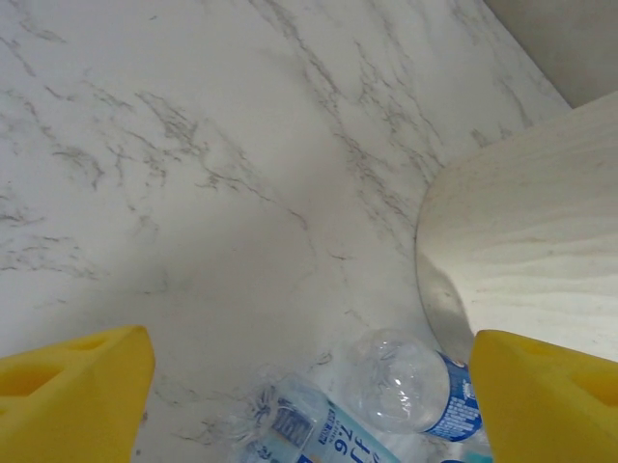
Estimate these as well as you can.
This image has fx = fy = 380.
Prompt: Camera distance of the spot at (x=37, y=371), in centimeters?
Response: approx. 7.1 cm

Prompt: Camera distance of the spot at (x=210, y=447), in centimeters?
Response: approx. 21.2 cm

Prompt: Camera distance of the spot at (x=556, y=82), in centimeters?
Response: approx. 50.6 cm

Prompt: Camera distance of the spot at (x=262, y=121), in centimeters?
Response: approx. 25.6 cm

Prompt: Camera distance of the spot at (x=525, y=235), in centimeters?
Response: approx. 23.1 cm

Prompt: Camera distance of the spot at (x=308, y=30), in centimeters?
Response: approx. 28.7 cm

